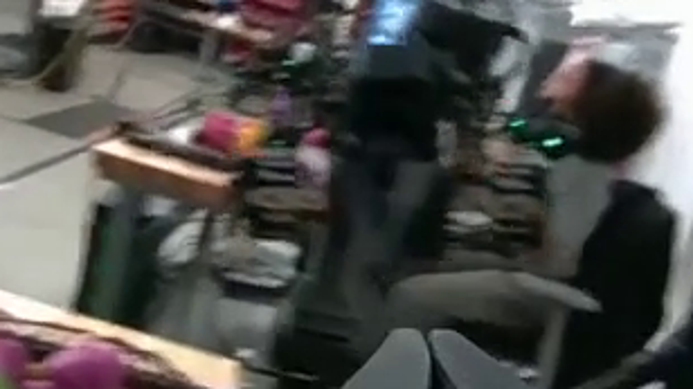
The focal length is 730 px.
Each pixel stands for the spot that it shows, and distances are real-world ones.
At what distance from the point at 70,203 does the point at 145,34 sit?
2271 mm

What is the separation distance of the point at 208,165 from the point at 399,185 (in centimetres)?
149.0

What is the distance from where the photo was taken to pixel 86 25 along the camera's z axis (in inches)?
218.47

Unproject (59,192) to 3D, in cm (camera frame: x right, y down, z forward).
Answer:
(-149.0, -0.7, 384.4)

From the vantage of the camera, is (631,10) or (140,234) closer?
(140,234)

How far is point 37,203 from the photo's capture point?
3590 millimetres

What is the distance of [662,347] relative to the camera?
69.0cm

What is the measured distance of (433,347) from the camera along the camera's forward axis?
0.096m

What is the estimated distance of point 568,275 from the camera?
7.061 ft

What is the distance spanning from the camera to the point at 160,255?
2315 mm

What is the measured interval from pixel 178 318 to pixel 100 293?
24.18 inches

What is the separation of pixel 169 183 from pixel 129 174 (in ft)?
0.320

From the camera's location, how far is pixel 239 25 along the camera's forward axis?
5.573 m

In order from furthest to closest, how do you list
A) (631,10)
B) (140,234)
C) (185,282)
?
1. (631,10)
2. (185,282)
3. (140,234)

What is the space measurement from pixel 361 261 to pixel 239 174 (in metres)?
1.462

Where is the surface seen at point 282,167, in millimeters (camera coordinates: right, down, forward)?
(-164, -67, 1900)

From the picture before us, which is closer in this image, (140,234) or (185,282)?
(140,234)

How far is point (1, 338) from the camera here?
505mm

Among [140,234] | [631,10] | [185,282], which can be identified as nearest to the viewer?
[140,234]

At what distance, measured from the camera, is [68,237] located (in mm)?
3338

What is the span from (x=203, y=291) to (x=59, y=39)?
351.7cm

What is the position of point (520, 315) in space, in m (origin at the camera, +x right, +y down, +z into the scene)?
(0.490, 0.341, 2.010)
